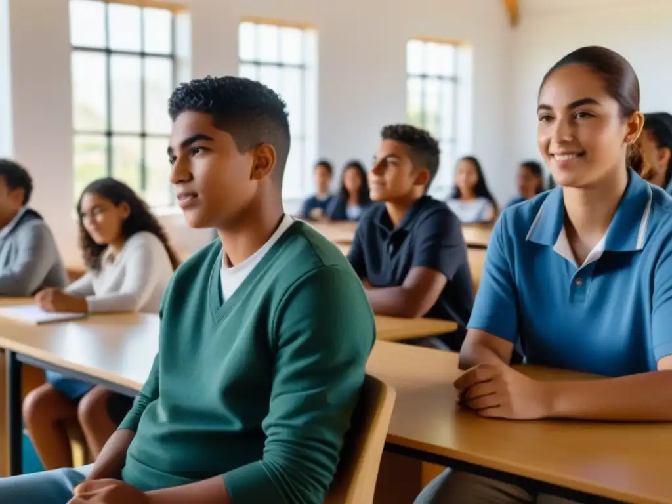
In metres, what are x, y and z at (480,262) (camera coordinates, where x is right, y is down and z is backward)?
(0.64, 0.05, -3.91)

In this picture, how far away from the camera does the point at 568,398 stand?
5.08 feet

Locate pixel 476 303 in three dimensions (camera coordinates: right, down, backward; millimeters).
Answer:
(310, 113, -1925)

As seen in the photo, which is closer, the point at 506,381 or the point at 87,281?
the point at 506,381

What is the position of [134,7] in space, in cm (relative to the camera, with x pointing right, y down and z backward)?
(-162, -197, -705)

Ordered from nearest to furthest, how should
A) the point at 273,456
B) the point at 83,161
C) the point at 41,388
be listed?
the point at 273,456, the point at 41,388, the point at 83,161

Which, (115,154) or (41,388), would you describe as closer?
(41,388)

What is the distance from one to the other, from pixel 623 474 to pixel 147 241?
212 centimetres

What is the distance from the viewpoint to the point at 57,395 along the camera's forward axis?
2.82 meters

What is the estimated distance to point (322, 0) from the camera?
832cm

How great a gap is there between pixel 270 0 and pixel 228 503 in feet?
23.5

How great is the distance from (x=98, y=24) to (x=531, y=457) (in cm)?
626

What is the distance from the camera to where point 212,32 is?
7.46 metres

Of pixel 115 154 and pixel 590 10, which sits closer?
pixel 115 154

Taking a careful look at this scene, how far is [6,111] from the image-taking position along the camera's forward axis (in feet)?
20.8

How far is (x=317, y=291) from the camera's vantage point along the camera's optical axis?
4.31 ft

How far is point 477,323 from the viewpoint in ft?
6.22

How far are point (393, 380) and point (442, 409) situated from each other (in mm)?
229

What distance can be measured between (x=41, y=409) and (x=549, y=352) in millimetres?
1706

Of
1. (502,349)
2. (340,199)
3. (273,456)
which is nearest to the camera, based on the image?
(273,456)

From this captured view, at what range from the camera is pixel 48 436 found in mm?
2826

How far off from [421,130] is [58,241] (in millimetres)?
4102

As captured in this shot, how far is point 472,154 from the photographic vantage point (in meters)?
10.2
